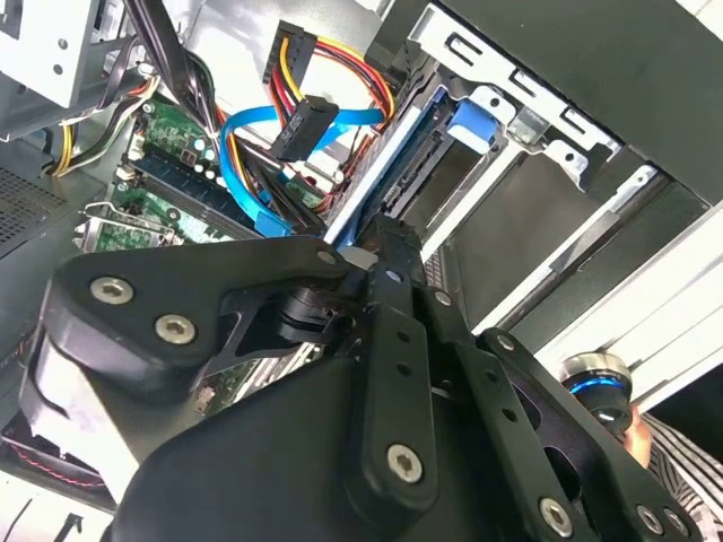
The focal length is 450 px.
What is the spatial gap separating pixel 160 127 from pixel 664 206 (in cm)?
31.3

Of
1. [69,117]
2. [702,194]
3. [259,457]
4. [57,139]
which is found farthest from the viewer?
[57,139]

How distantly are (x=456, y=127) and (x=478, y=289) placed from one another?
13.4cm

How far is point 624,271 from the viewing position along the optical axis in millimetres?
172

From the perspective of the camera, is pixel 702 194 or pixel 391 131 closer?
pixel 702 194

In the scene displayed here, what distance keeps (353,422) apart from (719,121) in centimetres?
15.3

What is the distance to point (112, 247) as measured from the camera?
0.386m

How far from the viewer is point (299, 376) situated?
78mm

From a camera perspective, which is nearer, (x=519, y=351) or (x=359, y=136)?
(x=519, y=351)

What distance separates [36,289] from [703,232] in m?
0.516

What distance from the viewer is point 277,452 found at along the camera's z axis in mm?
64

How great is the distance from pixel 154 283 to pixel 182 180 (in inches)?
10.67

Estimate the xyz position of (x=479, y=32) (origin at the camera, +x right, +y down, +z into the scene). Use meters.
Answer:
(0.036, -0.072, 0.135)

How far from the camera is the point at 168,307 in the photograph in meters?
0.074

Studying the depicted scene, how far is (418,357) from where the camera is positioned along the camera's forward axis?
3.43 inches

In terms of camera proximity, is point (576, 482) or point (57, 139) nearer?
point (576, 482)

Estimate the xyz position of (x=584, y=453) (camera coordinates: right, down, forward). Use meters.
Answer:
(0.048, 0.039, 0.094)

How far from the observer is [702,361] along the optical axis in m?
0.410

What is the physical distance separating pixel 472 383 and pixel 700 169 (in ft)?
0.404

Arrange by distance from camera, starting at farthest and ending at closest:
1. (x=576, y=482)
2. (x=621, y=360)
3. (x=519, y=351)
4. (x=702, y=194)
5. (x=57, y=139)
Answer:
(x=621, y=360), (x=57, y=139), (x=702, y=194), (x=519, y=351), (x=576, y=482)

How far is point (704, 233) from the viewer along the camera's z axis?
1.130 ft

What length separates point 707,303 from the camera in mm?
377

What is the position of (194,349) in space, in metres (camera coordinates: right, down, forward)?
(-0.025, 0.012, 0.069)
